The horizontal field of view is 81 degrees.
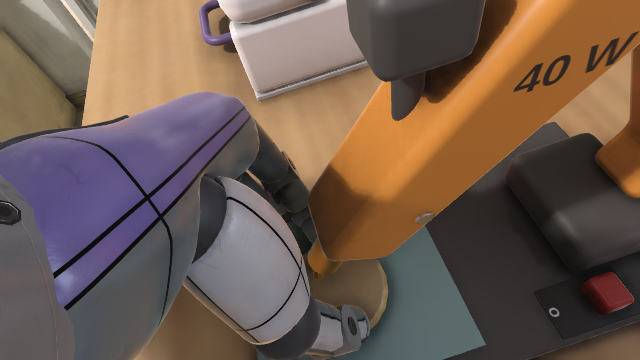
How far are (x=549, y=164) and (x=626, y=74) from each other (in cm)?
12.2

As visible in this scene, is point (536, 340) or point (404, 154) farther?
point (536, 340)

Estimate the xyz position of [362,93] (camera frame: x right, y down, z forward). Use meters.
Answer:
(0.031, -0.063, 0.276)

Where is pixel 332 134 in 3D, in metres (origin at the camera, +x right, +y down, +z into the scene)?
(0.009, -0.031, 0.258)

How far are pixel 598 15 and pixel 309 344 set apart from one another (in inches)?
4.09

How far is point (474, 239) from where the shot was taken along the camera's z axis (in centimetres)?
19.2

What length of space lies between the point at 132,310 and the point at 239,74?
27.4 cm

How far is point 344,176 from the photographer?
118 mm

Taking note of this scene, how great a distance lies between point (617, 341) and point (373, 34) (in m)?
0.182

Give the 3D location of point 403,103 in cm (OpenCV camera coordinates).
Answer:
(2.0, -1.9, 9.2)

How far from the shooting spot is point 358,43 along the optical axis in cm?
8.0

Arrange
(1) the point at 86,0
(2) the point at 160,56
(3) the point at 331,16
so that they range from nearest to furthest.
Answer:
1. (3) the point at 331,16
2. (2) the point at 160,56
3. (1) the point at 86,0

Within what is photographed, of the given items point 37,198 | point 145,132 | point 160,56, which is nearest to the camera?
point 37,198

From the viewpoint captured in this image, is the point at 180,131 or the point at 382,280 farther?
the point at 382,280

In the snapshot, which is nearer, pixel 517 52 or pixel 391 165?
pixel 517 52

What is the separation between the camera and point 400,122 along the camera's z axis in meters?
0.097

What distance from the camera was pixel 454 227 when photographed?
0.198 meters

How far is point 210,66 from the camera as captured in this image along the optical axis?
1.065ft

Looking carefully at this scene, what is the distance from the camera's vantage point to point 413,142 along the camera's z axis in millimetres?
93

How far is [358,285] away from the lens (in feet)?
0.589

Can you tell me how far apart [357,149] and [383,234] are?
0.029 metres

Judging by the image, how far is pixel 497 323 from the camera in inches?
6.66
